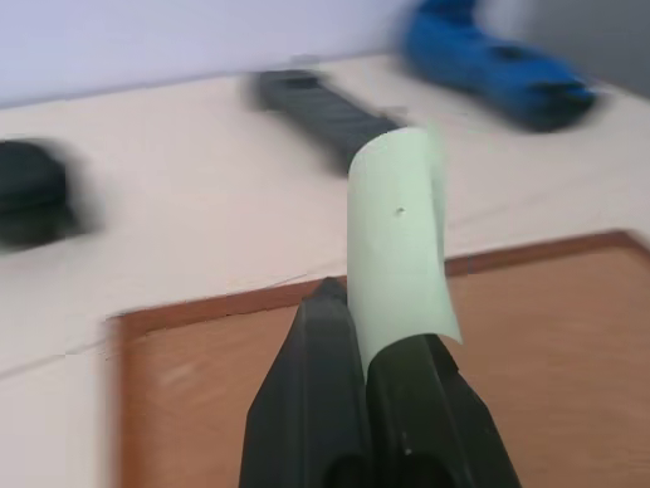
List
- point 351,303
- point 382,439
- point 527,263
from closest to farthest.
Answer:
point 382,439
point 351,303
point 527,263

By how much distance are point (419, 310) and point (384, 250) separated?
13 mm

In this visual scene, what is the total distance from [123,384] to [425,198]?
0.22 meters

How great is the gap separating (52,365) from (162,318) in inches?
2.51

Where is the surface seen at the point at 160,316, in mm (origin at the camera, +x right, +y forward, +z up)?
(-98, 291, -43)

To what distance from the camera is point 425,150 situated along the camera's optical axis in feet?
0.33

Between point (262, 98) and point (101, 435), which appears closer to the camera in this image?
point (101, 435)

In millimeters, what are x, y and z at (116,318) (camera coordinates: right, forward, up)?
(-123, 285, -44)

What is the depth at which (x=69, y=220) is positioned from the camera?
351 millimetres

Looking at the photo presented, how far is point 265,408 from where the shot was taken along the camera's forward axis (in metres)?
0.06

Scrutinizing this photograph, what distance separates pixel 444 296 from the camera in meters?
0.08

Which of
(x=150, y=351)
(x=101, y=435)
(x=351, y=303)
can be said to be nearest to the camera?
(x=351, y=303)

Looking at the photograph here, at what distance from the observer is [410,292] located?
0.249ft

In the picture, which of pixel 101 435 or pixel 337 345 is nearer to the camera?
pixel 337 345

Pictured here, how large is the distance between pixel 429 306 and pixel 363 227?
0.070 ft

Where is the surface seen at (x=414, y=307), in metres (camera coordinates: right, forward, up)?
(0.013, 0.074, -0.009)

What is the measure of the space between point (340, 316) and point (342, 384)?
1.3 centimetres

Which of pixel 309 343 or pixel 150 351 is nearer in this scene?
pixel 309 343

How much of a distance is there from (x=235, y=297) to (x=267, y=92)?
305 millimetres

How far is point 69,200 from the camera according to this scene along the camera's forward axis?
345 mm

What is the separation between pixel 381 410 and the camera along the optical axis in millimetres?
63

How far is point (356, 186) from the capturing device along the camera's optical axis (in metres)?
0.10

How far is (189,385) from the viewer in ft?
0.84
